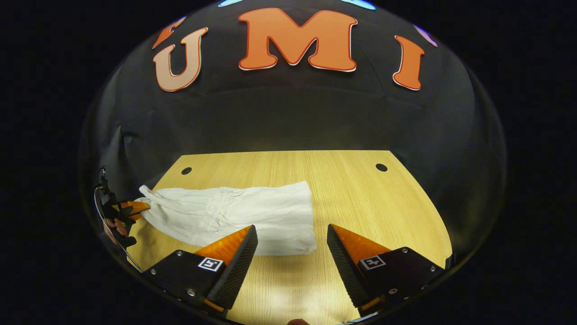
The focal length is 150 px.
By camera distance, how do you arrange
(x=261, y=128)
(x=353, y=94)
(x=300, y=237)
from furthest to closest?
(x=261, y=128) → (x=353, y=94) → (x=300, y=237)

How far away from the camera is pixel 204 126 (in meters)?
0.488

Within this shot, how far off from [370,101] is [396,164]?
1.033 ft

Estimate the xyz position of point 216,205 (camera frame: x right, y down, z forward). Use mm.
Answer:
(-203, 124, 350)

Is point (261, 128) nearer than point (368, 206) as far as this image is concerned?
No

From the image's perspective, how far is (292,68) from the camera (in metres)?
0.328

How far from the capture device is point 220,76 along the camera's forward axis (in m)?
0.340

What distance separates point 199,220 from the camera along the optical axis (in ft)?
0.992

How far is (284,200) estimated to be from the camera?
36.0cm

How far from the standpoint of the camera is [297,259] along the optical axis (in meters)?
0.240

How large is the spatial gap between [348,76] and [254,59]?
0.284 metres

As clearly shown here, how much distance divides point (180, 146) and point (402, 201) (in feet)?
3.116

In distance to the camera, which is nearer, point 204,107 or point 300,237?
point 300,237

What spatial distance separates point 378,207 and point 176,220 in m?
0.568

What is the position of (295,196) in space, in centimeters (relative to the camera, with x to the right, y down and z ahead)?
(1.6, 8.9, 37.0)

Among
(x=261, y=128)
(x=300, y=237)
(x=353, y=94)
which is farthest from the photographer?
(x=261, y=128)

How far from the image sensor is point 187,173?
48.9 centimetres

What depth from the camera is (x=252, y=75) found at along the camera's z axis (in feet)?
1.135

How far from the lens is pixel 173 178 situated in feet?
1.531

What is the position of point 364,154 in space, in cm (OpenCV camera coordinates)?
(31.5, -5.7, 55.2)

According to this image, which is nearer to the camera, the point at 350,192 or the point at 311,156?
the point at 350,192

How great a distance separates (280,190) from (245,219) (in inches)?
5.11

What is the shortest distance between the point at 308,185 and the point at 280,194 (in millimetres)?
82
